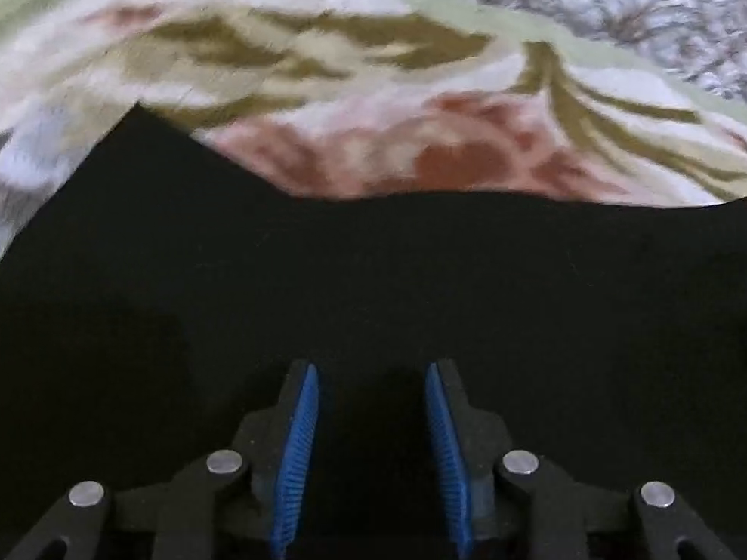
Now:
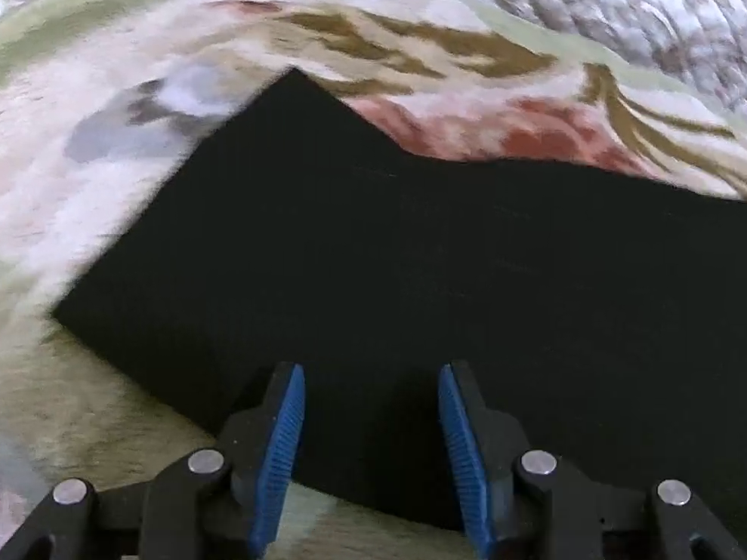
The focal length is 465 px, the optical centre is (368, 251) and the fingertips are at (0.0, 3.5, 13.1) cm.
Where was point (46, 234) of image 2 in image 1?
out of view
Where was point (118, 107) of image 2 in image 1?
out of view
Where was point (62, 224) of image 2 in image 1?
out of view
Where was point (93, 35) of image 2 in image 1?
out of view
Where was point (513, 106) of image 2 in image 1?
[434, 107]
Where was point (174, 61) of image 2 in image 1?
[31, 102]
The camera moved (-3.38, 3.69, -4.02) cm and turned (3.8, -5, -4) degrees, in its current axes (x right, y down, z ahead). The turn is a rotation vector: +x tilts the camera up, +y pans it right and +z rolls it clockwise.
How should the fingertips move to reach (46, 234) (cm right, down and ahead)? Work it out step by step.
In image 1: out of view, so can't triangulate
Depth by eye ≈ 13.6 cm
Right of the camera ≈ -11.4 cm
Down from the camera ≈ -0.6 cm
From the fingertips = (right, down, depth) - fingertips = (-11.4, -0.6, 13.6) - (0.0, 3.5, 13.1) = (-11.4, -4.1, 0.5) cm
Between the fingers? no
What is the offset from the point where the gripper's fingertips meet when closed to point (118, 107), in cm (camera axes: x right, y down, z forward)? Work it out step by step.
In image 1: out of view, so can't triangulate
Depth by eye ≈ 19.3 cm
Right of the camera ≈ -12.0 cm
Down from the camera ≈ -7.0 cm
From the fingertips = (right, down, depth) - fingertips = (-12.0, -7.0, 19.3) - (0.0, 3.5, 13.1) = (-12.0, -10.5, 6.2) cm
Between the fingers? no
